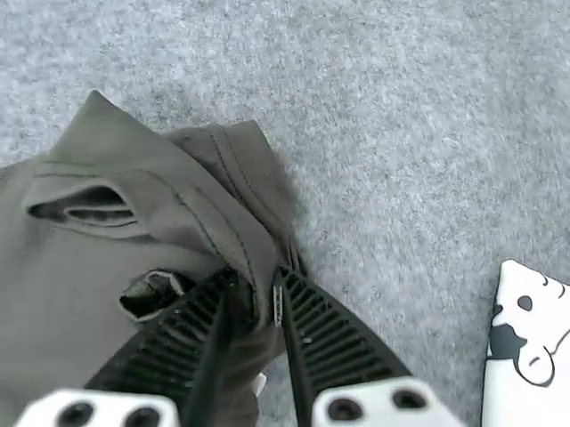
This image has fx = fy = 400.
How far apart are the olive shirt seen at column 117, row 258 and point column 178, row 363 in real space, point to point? That's roughly 9.1 centimetres.
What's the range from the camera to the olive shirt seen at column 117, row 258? Somewhere near 16.6 centimetres.
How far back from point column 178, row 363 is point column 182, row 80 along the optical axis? Depth difference is 14.5 centimetres.
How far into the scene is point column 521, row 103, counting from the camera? Roughly 29.2 centimetres from the viewpoint.
